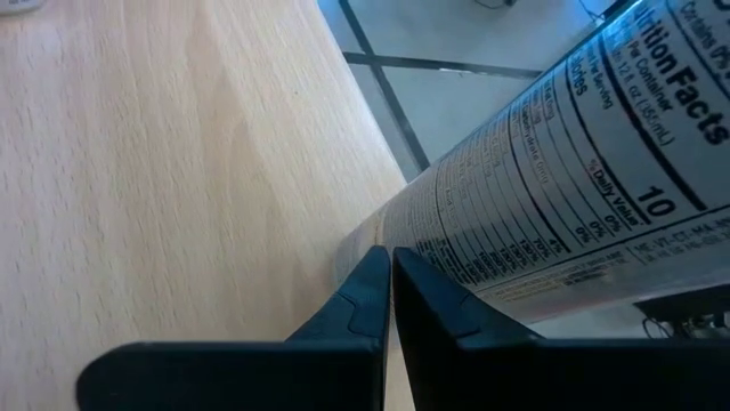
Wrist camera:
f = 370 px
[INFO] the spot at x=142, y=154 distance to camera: 15cm
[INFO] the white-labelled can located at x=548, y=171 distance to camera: 7cm
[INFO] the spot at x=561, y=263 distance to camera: 8cm
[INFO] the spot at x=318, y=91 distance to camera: 21cm
